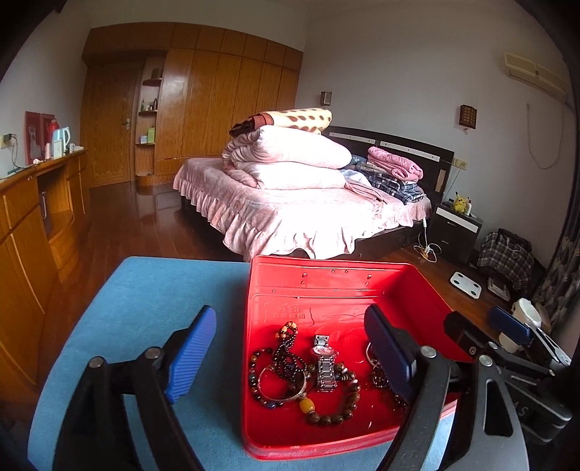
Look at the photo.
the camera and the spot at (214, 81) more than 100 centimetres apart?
Yes

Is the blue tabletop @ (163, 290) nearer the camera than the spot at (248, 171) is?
Yes

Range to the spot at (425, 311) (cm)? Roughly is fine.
27 centimetres

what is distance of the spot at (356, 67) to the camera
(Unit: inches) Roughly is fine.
90 inches

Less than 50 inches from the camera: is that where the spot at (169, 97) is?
No

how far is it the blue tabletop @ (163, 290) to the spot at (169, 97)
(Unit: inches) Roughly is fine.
125 inches

